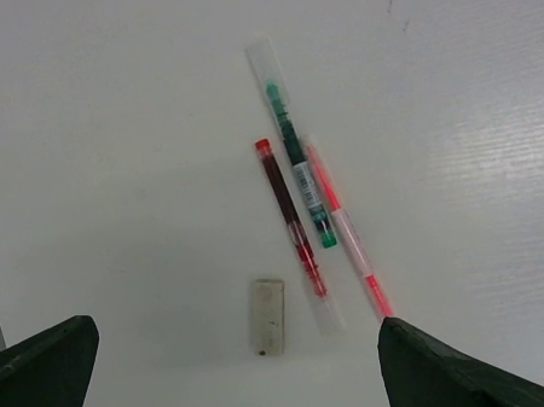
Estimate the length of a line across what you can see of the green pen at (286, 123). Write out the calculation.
True size: about 14.0 cm
Opposite edges: (256, 43), (332, 245)
Apparent size = sqrt((332 - 256)^2 + (245 - 43)^2) = 216 px
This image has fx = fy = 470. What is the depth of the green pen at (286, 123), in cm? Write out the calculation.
Depth = focal length * true size / apparent size = 470 * 14.0 / 216 = 30.5 cm
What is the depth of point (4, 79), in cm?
35.2
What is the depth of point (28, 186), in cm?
36.5
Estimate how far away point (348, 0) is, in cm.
28.5
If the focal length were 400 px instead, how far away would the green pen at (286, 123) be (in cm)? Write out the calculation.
Depth = focal length * true size / apparent size = 400 * 14.0 / 216 = 25.9 cm
